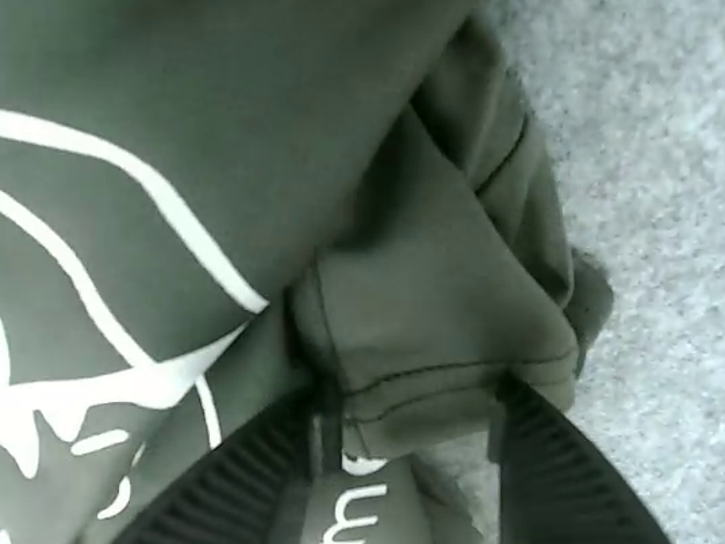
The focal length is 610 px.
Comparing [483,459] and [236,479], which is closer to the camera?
[236,479]

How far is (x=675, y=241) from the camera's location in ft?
0.490

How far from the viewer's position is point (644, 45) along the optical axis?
0.411ft

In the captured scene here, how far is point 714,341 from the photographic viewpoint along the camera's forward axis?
6.55 inches

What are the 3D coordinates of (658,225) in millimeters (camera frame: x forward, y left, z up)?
(147, -71, 11)

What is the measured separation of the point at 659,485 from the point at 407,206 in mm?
148

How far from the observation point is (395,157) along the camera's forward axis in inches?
4.41

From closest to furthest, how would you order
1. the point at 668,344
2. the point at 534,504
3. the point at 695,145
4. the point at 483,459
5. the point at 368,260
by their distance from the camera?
1. the point at 534,504
2. the point at 368,260
3. the point at 695,145
4. the point at 668,344
5. the point at 483,459

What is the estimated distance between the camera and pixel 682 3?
121 millimetres

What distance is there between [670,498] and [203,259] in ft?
0.592

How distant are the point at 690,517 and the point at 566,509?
15.3cm

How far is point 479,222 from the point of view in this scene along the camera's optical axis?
11.4 cm

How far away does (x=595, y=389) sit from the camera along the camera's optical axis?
174 millimetres

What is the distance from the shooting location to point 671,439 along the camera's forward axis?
7.33 inches

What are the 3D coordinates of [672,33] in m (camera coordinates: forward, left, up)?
(0.124, -0.063, 0.048)

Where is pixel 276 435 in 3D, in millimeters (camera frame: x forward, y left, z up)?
(110, 16, -29)

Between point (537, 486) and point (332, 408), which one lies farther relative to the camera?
point (332, 408)

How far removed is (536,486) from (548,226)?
55 mm

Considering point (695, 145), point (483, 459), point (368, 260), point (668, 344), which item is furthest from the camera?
point (483, 459)

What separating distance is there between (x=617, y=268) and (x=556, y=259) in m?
0.033

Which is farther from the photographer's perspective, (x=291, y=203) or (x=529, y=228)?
(x=529, y=228)

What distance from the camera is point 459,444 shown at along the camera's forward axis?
0.185m

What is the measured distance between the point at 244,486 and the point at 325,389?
0.102 ft
